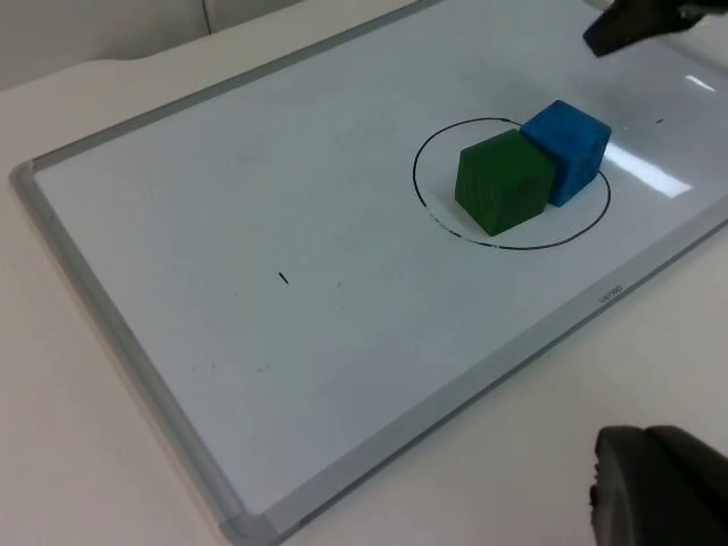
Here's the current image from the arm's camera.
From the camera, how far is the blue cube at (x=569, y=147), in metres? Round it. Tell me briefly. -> 0.50 metres.
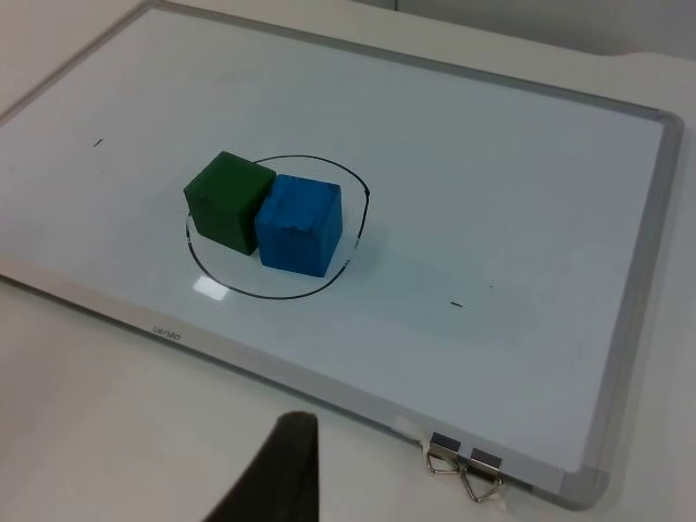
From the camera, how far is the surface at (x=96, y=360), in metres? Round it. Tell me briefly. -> 0.45 metres.
